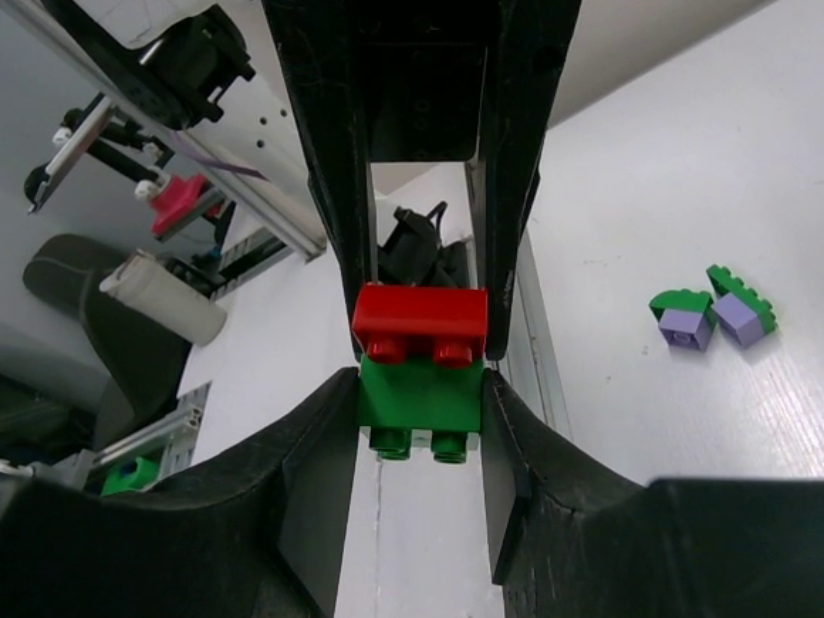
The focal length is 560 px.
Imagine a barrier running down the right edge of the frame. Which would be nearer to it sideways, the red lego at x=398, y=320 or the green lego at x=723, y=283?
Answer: the green lego
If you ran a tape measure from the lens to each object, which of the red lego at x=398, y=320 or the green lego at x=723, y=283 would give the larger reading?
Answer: the green lego
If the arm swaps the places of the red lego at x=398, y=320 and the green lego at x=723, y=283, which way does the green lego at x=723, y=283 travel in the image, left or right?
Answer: left
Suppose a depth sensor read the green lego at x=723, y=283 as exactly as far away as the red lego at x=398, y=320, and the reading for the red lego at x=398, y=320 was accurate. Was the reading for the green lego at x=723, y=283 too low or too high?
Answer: too low
